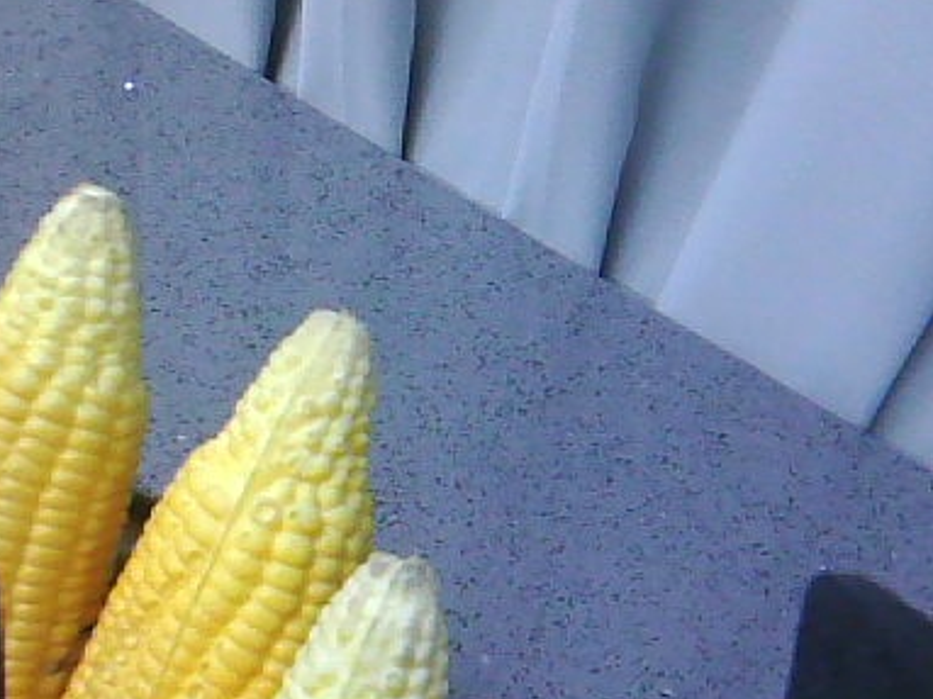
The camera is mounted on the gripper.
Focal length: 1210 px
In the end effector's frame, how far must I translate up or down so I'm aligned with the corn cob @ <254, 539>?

Down 3.3 centimetres

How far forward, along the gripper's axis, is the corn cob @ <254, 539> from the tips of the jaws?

Around 8.2 centimetres

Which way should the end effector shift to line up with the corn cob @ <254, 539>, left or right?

Left

